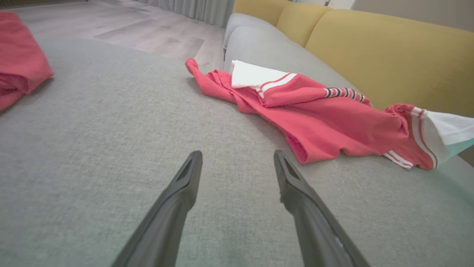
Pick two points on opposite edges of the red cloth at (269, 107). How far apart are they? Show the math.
Physical size ≈ 28.5 cm
Edges: (198, 84), (392, 148)
Apparent size = √((392 − 198)² + (148 − 84)²) = 204 px
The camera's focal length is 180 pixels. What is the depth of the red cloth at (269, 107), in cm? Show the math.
Depth = focal length × physical size ÷ apparent size = 180 × 28.5 ÷ 204 = 25.1 cm
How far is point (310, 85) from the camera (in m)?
0.28
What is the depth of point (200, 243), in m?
0.12
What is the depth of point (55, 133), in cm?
14.5
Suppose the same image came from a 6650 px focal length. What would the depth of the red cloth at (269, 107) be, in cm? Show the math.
Depth = focal length × physical size ÷ apparent size = 6650 × 28.5 ÷ 204 = 929.0 cm
